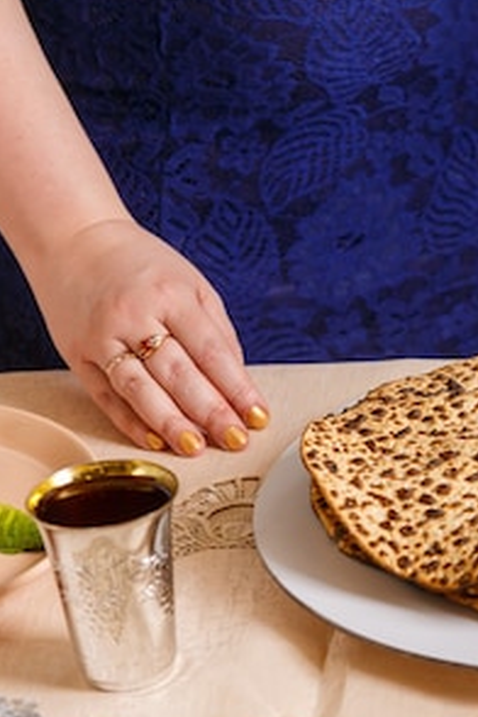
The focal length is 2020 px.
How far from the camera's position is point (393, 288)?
1.78 metres

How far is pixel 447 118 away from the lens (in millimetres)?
1760

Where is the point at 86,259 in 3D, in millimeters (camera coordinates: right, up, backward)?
(-110, 71, -1468)

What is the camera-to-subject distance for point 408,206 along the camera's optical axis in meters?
1.77

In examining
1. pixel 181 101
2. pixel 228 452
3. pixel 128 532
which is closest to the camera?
pixel 128 532

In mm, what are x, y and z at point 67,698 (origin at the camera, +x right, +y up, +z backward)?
(-97, -192, -1147)

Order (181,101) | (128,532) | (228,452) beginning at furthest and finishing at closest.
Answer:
(181,101), (228,452), (128,532)

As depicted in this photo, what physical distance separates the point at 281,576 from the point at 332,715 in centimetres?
11

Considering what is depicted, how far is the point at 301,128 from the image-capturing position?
172 cm

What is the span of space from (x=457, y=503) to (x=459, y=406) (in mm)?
130

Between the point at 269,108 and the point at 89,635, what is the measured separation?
2.29ft

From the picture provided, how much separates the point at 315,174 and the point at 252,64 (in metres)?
0.11

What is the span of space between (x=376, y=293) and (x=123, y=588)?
71cm

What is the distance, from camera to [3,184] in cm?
151

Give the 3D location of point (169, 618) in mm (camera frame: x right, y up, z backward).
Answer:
(-39, -147, -1145)

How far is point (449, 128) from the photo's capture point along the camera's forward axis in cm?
177

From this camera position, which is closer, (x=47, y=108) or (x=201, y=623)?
(x=201, y=623)

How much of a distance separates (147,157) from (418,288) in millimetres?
266

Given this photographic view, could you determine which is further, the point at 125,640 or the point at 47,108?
the point at 47,108

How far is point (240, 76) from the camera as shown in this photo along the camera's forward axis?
1704 mm

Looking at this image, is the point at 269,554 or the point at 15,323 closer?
the point at 269,554

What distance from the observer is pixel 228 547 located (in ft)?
4.29

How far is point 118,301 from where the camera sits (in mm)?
1436
